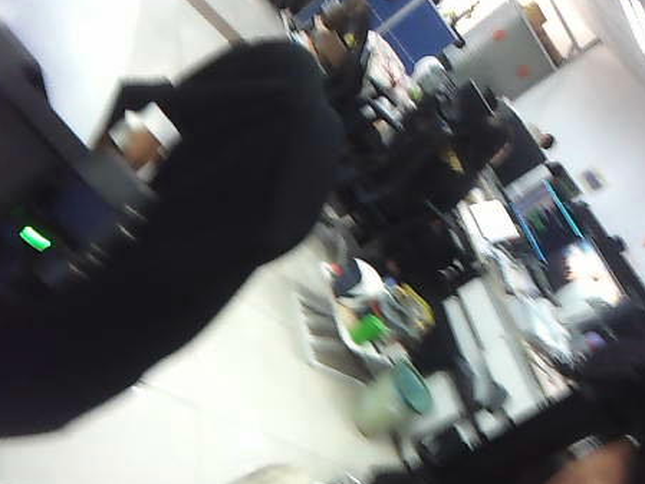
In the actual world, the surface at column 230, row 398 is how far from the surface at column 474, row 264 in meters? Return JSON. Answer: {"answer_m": 1.66}
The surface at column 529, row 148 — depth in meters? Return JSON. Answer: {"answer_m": 4.27}
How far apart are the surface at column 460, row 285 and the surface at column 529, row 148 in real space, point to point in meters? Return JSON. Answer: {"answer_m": 1.34}
